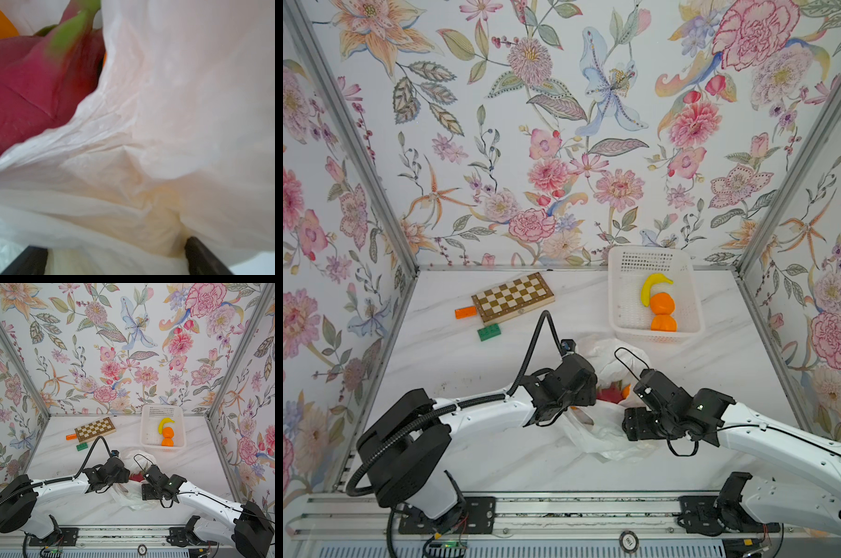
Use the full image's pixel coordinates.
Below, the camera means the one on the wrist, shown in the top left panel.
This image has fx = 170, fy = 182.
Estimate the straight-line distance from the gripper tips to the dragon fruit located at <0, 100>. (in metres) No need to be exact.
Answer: Around 0.09 metres, I'd say.
